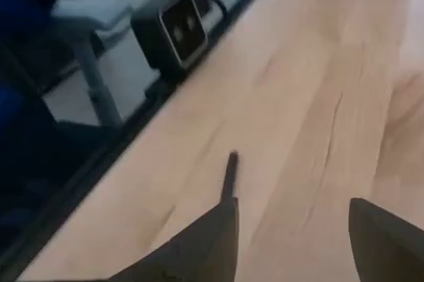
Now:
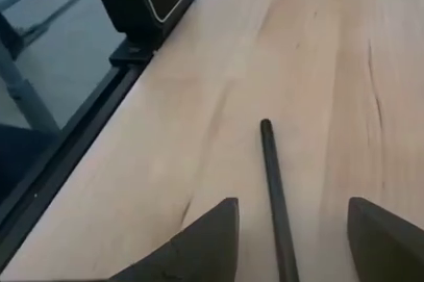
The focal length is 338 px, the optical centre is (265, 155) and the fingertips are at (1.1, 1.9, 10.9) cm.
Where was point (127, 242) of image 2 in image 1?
[124, 241]
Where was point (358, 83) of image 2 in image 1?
[321, 127]
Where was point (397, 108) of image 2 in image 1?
[344, 150]
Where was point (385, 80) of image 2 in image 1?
[344, 126]
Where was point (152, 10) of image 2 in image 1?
[176, 57]
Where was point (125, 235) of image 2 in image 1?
[124, 234]
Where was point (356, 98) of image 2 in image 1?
[315, 140]
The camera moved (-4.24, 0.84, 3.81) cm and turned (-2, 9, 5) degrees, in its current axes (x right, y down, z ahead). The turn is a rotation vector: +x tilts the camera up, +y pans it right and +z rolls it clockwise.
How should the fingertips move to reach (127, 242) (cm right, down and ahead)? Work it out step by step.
In image 1: (124, 241)
Lens distortion: small
Without the rotation = (124, 241) rotated by (2, -9, -5) degrees = (67, 250)
Shift in x = 67 - 127 = -60 px
Pixels from centre = 67 - 265 = -198 px
Depth = (focal length * move right - pixels from centre * move ahead) / shift = (338 * (-4.24) - (-198) * 3.81) / (-60) = (-1433.12 - (-754.38)) / (-60) = -678.74 / (-60) = 11.3 cm
Right of the camera = (x - centre x) * depth / focal length = (127 - 265) * 11.3 / 338 = -4.6 cm
Down from the camera = (y - centre y) * depth / focal length = (242 - 155) * 11.3 / 338 = 2.9 cm
From the fingertips = (right, down, depth) - fingertips = (-4.6, 2.9, 11.3) - (1.1, 1.9, 10.9) = (-5.7, 1.0, 0.4) cm
Is that point where the fingertips would close? no
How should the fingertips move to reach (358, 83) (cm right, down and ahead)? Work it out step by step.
In image 1: (321, 127)
Lens distortion: small
Without the rotation = (321, 127) rotated by (2, -9, -5) degrees = (264, 113)
Shift in x = 264 - 358 = -94 px
Pixels from centre = 264 - 265 = -1 px
Depth = (focal length * move right - pixels from centre * move ahead) / shift = (338 * (-4.24) - (-1) * 3.81) / (-94) = (-1433.12 - (-3.81)) / (-94) = -1429.31 / (-94) = 15.2 cm
Right of the camera = (x - centre x) * depth / focal length = (358 - 265) * 15.2 / 338 = 4.2 cm
Down from the camera = (y - centre y) * depth / focal length = (83 - 155) * 15.2 / 338 = -3.2 cm
From the fingertips = (right, down, depth) - fingertips = (4.2, -3.2, 15.2) - (1.1, 1.9, 10.9) = (3.1, -5.1, 4.3) cm
Is that point where the fingertips would close? no
